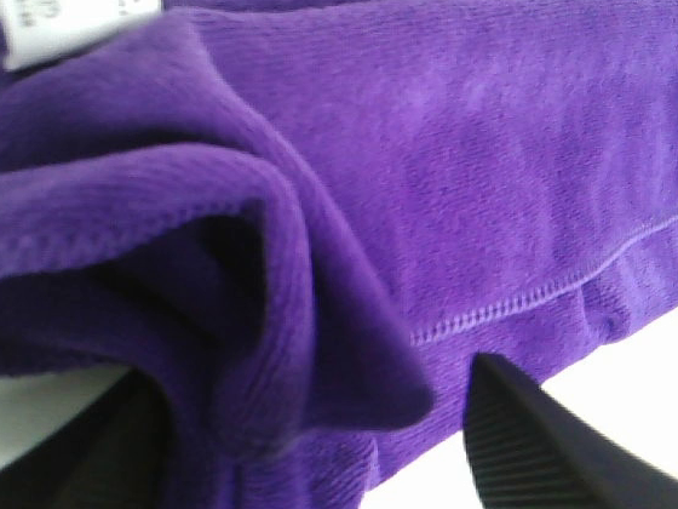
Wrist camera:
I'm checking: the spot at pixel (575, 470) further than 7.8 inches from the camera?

nope

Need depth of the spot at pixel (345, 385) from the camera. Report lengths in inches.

Looks like 4.1 inches.

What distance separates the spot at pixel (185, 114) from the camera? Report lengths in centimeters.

It's roughly 8.0 centimeters from the lens.

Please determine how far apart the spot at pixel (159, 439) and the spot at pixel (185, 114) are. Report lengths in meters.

0.059 meters or so.

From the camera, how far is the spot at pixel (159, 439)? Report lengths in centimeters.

10.6 centimeters from the camera.

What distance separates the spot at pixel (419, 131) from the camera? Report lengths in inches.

Around 5.2 inches.

